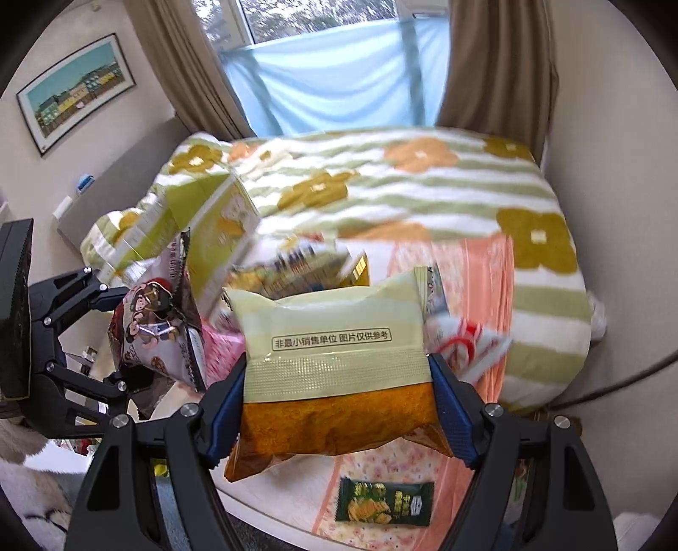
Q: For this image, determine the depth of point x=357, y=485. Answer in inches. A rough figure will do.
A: 8 inches
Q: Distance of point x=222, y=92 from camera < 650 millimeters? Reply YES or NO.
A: NO
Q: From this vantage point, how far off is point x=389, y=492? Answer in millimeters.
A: 189 millimeters
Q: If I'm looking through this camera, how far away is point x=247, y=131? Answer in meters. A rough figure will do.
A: 1.40 meters
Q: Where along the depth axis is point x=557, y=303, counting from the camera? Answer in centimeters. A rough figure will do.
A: 40 centimeters
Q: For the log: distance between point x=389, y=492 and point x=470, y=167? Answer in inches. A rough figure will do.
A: 35 inches
